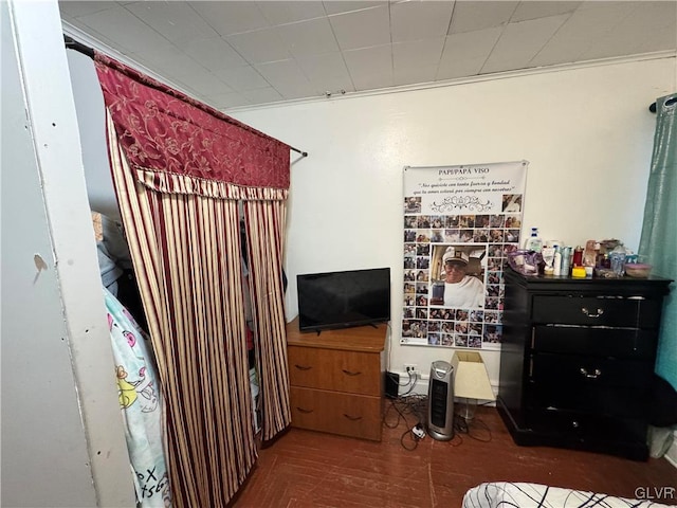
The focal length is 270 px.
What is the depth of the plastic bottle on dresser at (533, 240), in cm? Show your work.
Endpoints: (533, 227), (533, 251)
True size ≈ 17.4 cm
Apparent size = 251 − 227 = 24 px
Distance from the camera = focal length × true size / apparent size = 270 × 17.4 / 24 = 195.8 cm
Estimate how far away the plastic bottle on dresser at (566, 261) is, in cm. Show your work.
Endpoints: (566, 246), (565, 276)
True size ≈ 18.8 cm
Apparent size = √((566 − 565)² + (276 − 246)²) = 30 px
Distance from the camera = focal length × true size / apparent size = 270 × 18.8 / 30 = 169.2 cm
